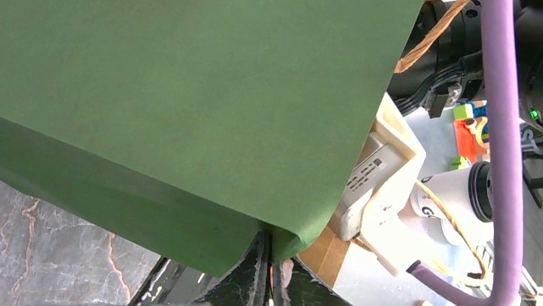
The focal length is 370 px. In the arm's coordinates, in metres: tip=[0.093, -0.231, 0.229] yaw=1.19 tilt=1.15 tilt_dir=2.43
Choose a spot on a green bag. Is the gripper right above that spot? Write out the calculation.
Green bag: pixel (165, 106)
Where the gripper would land: (127, 245)
Error right in the image ≈ -0.045 m (measured in the arm's xy plane; from this camera angle, the point appears right of the landing spot)
Error up in the image ≈ 0.045 m
Image right, in the arm's axes = (cos(yaw), sin(yaw)) = (cos(1.19), sin(1.19)) = (0.372, 0.928)
Image up, in the arm's axes = (-sin(yaw), cos(yaw)) = (-0.928, 0.372)
Move = error right * image right + error up * image up = -0.045 * (0.372, 0.928) + 0.045 * (-0.928, 0.372) = (-0.058, -0.025) m
New position = tip + move = (0.093, -0.231) + (-0.058, -0.025) = (0.035, -0.256) m
Length of the move = sqrt((-0.058)^2 + (-0.025)^2) = 0.063 m
Lined up (within 0.02 m)? 0.063 >= 0.02, so no
